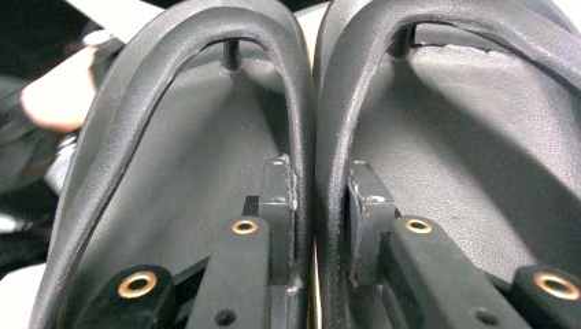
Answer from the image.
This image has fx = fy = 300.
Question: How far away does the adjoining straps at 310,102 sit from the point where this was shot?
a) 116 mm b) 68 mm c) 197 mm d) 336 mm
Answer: a

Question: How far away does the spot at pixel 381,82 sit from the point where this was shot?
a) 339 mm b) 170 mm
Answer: b

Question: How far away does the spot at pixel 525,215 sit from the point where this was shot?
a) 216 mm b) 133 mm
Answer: b

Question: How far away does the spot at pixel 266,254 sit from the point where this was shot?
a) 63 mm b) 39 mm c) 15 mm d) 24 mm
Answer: a

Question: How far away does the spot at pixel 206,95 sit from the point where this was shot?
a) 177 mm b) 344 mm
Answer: a

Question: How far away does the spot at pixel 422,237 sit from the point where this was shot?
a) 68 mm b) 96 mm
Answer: a

